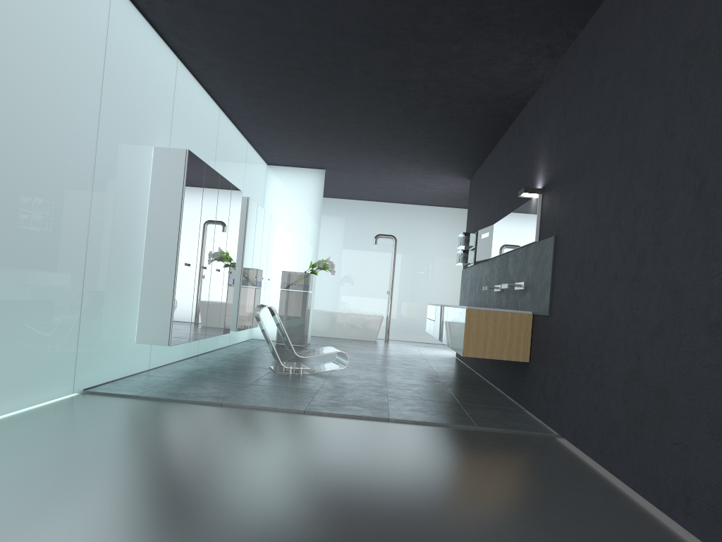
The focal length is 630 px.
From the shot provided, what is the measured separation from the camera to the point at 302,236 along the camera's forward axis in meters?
13.5

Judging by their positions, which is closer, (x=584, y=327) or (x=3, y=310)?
(x=3, y=310)

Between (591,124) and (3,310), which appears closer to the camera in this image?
(3,310)

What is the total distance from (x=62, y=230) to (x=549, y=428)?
15.4 ft

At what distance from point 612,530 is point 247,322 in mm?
8375

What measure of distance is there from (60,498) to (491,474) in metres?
2.58

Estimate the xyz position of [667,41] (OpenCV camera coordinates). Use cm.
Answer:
(197, -156, 401)

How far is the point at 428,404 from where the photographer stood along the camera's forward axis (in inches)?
265

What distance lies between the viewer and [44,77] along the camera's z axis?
15.6 ft

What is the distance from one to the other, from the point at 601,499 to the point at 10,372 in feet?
13.8

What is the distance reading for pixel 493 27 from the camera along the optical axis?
19.8 ft

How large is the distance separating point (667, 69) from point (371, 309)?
1350 centimetres

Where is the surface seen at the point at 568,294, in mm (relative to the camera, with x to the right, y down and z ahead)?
(1884, 91, 5672)

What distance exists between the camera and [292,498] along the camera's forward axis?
3322 millimetres

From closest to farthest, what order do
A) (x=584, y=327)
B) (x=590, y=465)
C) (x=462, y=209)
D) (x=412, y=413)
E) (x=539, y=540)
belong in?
(x=539, y=540), (x=590, y=465), (x=584, y=327), (x=412, y=413), (x=462, y=209)

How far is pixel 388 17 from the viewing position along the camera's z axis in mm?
6019

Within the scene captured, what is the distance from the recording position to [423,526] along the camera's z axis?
307 cm

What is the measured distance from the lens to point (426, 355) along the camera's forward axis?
13117 mm

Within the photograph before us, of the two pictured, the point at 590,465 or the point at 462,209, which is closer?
the point at 590,465

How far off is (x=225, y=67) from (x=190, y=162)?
59.0 inches

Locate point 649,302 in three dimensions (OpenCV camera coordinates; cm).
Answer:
(182, 11, 395)

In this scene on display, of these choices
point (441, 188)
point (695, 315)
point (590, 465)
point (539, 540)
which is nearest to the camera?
point (539, 540)

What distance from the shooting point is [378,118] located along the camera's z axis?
9389 millimetres
